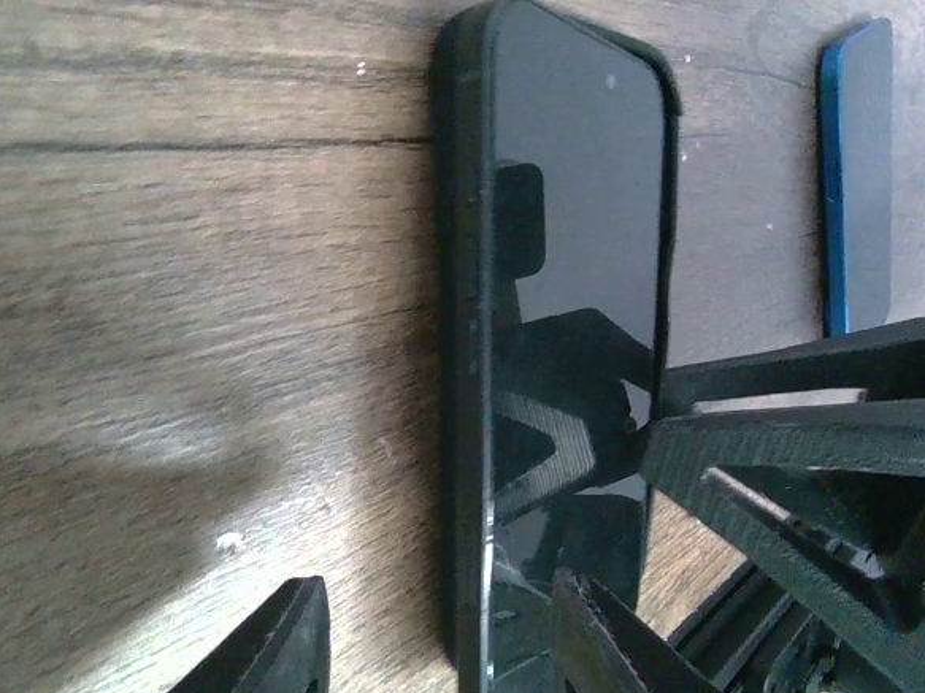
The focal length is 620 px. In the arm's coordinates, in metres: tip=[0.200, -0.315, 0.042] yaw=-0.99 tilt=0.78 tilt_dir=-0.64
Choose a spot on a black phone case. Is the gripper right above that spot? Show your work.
Black phone case: pixel (459, 67)
Where the gripper would land: (320, 542)
Offset right in the picture ~ 0.028 m
Offset up in the picture ~ 0.088 m
Picture right, in the arm's axes = (cos(yaw), sin(yaw)) = (cos(-0.99), sin(-0.99)) = (0.549, -0.836)
Picture up, in the arm's axes = (-sin(yaw), cos(yaw)) = (0.836, 0.549)
Move = offset right * picture right + offset up * picture up = 0.028 * (0.549, -0.836) + 0.088 * (0.836, 0.549) = (0.089, 0.025) m
Target = tip + move = (0.200, -0.315) + (0.089, 0.025) = (0.289, -0.290) m
Length of the move = sqrt(0.089**2 + 0.025**2) = 0.092 m
Lined up (within 0.02 m)? 0.092 >= 0.02, so no
